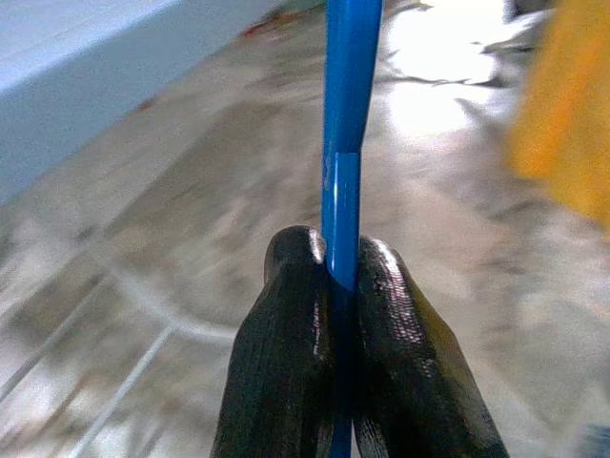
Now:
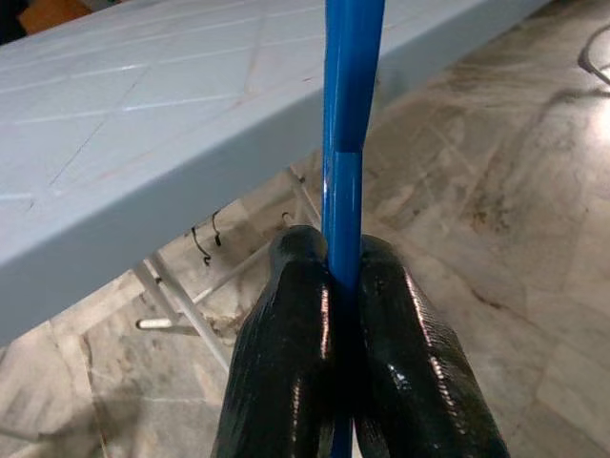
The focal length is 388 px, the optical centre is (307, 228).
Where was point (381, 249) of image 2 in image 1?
on the gripper
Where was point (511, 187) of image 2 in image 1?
hidden
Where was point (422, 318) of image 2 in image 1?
on the gripper
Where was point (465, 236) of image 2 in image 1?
hidden
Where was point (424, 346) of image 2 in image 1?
on the gripper
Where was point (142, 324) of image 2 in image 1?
out of view
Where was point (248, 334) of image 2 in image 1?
on the gripper
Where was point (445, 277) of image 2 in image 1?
hidden
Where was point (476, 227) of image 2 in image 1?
hidden
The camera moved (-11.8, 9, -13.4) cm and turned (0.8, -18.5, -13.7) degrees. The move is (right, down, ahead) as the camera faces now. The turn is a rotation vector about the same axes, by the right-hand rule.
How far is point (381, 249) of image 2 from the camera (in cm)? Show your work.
In image 1: it moves with the camera, so can't triangulate
Depth ≈ 7.8 cm
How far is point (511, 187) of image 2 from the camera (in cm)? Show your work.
In image 1: hidden, so can't triangulate
Depth ≈ 119.3 cm
